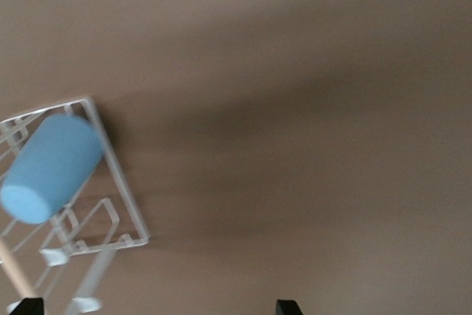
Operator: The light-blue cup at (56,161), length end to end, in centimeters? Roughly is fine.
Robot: Approximately 13 cm.
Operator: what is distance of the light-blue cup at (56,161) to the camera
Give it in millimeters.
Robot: Approximately 392 mm.
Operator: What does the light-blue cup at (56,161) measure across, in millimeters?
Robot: Approximately 69 mm.
